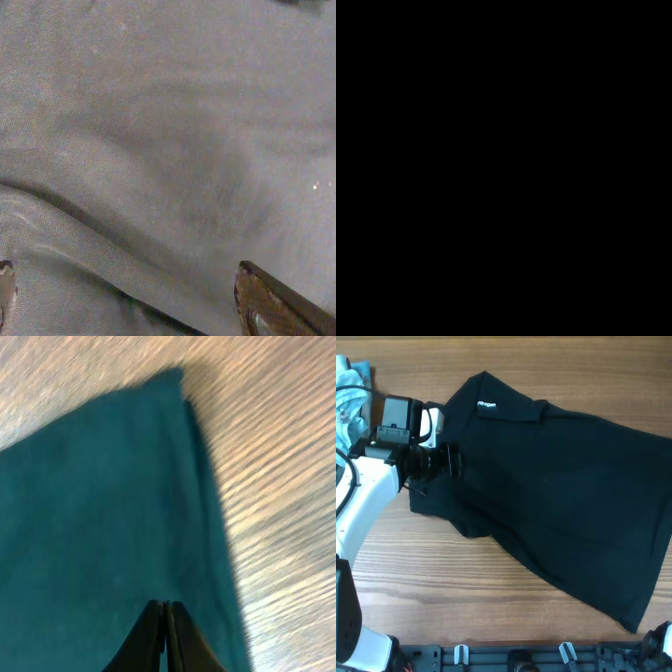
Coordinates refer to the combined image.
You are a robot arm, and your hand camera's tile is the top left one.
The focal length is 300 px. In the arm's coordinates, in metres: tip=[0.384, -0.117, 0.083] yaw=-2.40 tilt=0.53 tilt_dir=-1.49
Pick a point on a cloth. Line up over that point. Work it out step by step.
Cloth: pixel (137, 168)
Spot straight below the gripper: (73, 216)
Offset right in the image ≈ 0.041 m
Offset up in the image ≈ 0.029 m
Image right, in the arm's axes = (cos(yaw), sin(yaw)) = (cos(-2.40), sin(-2.40)) = (-0.737, -0.675)
Image up, in the arm's axes = (-sin(yaw), cos(yaw)) = (0.675, -0.737)
Move = offset right * image right + offset up * image up = 0.041 * (-0.737, -0.675) + 0.029 * (0.675, -0.737) = (-0.011, -0.049) m
Target = tip + move = (0.384, -0.117) + (-0.011, -0.049) = (0.373, -0.166) m
Distance to move = sqrt((-0.011)^2 + (-0.049)^2) = 0.050 m
Lined up before moving (within 0.02 m)? 0.050 >= 0.02, so no
